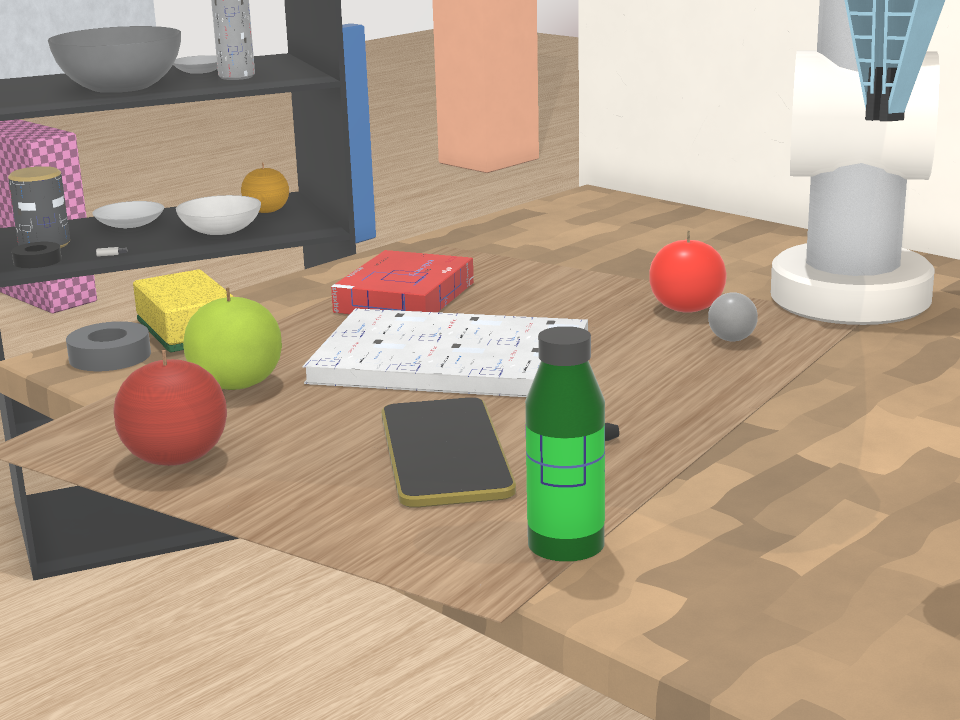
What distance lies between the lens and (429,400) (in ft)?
3.583

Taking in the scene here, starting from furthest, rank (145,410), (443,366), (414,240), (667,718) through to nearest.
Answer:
(414,240), (443,366), (145,410), (667,718)

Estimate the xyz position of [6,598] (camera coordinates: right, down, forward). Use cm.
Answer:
(-68.0, 34.2, 209.3)

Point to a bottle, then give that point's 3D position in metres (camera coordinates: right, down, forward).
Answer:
(565, 449), at (0.049, 0.051, 0.831)

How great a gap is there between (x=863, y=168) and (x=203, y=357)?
0.554 m

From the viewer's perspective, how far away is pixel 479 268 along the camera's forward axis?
139.4 centimetres

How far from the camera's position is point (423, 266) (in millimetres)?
1321

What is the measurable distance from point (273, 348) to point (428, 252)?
37.5 centimetres

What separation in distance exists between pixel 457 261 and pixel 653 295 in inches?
7.12

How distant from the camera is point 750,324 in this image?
1172 mm

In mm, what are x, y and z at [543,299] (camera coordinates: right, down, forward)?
(57, -54, 1303)

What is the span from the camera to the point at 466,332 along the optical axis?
46.67 inches

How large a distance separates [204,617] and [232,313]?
3.395 feet

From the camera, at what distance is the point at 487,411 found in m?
1.050

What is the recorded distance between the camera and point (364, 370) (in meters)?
1.114

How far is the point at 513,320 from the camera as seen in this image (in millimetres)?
1209

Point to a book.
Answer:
[433, 352]

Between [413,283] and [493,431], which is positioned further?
[413,283]

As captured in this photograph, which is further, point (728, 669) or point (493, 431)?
point (493, 431)
